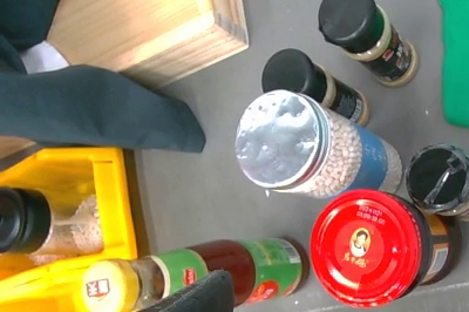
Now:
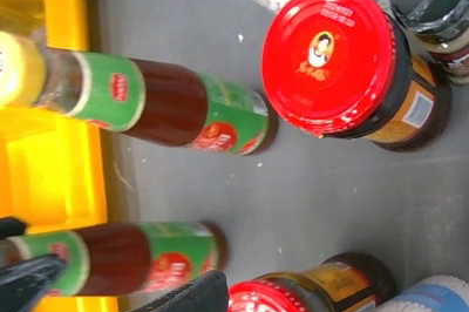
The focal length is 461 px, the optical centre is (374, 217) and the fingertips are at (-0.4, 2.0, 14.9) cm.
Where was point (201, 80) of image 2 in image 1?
[246, 249]
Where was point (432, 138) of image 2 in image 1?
[449, 272]
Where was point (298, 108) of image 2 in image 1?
[347, 290]
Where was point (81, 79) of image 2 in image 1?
[163, 280]
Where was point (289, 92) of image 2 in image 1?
[337, 277]
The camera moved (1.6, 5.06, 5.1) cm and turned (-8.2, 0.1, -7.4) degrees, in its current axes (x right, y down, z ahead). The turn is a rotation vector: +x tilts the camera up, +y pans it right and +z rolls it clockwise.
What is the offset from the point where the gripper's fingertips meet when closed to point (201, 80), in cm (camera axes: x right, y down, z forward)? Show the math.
In image 1: (246, 249)
Lens distortion: small
Without the rotation = (246, 249) rotated by (8.2, -0.1, 7.4) degrees = (246, 166)
Parallax in y = 166 - 80 = 86 px
Pixels from centre = 166 - 217 = -51 px
Depth = (focal length * move down - pixels from centre * move ahead) / parallax = (461 * 5.06 - (-51) * 5.1) / 86 = (2332.66 - (-260.1)) / 86 = 2592.76 / 86 = 30.1 cm
Right of the camera = (x - centre x) * depth / focal length = (201 - 374) * 30.1 / 461 = -11.3 cm
Down from the camera = (y - centre y) * depth / focal length = (80 - 217) * 30.1 / 461 = -8.9 cm
From the fingertips = (right, down, depth) - fingertips = (-11.3, -8.9, 30.1) - (-0.4, 2.0, 14.9) = (-10.9, -10.9, 15.2) cm
Between the fingers? no
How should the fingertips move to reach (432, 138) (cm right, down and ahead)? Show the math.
In image 1: (449, 272)
Lens distortion: small
Without the rotation = (449, 272) rotated by (8.2, -0.1, 7.4) degrees = (444, 215)
Parallax in y = 215 - 138 = 77 px
Pixels from centre = 215 - 217 = -2 px
Depth = (focal length * move down - pixels from centre * move ahead) / parallax = (461 * 5.06 - (-2) * 5.1) / 77 = (2332.66 - (-10.2)) / 77 = 2342.86 / 77 = 30.4 cm
Right of the camera = (x - centre x) * depth / focal length = (432 - 374) * 30.4 / 461 = 3.8 cm
Down from the camera = (y - centre y) * depth / focal length = (138 - 217) * 30.4 / 461 = -5.2 cm
From the fingertips = (right, down, depth) - fingertips = (3.8, -5.2, 30.4) - (-0.4, 2.0, 14.9) = (4.2, -7.2, 15.5) cm
Between the fingers? no
